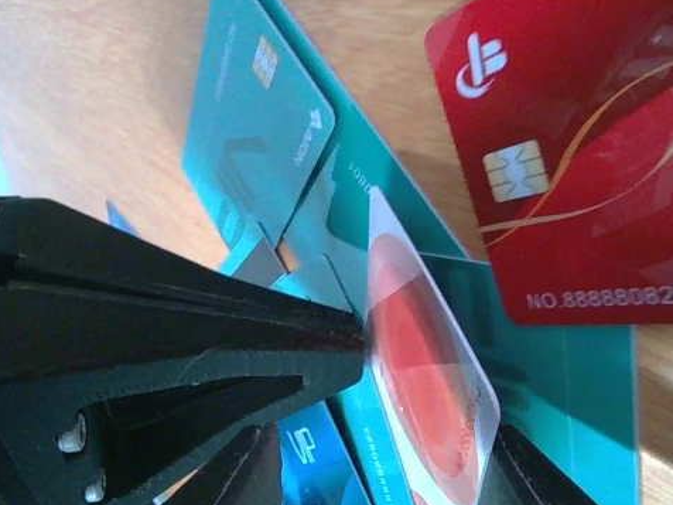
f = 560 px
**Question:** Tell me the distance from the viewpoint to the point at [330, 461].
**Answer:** 177 millimeters

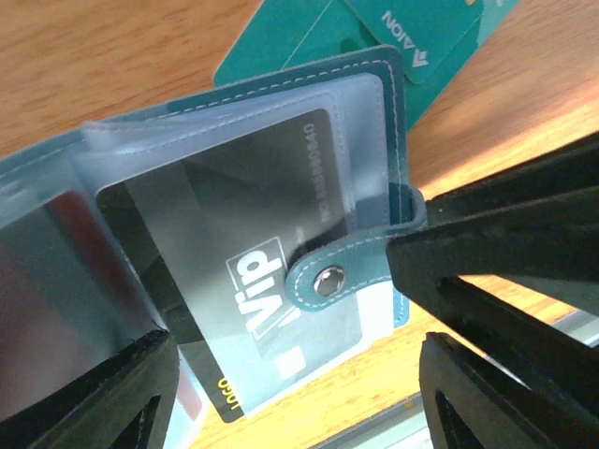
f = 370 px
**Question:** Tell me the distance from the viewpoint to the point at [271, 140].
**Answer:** 83 millimeters

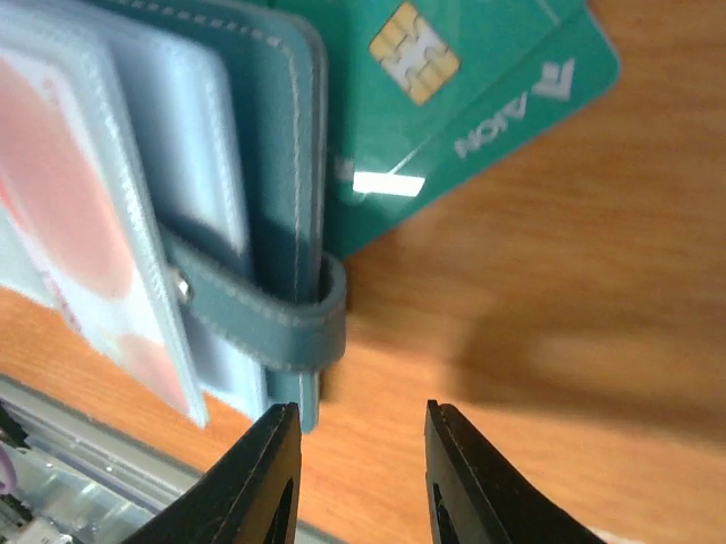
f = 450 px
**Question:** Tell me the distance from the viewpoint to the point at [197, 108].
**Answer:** 62 millimeters

